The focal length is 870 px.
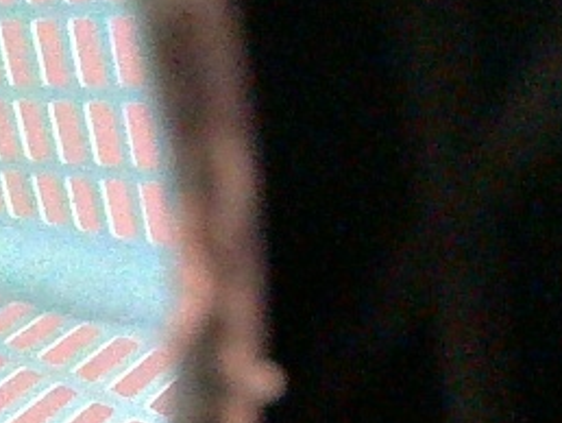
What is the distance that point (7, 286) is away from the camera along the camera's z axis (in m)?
0.307

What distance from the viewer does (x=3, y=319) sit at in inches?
11.54

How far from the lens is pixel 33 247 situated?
0.311 metres

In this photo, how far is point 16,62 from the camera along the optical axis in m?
0.282

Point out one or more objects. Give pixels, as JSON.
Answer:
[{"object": "dark handle", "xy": [504, 219]}]

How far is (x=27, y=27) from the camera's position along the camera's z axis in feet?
0.898

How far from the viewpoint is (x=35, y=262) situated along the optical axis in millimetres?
310
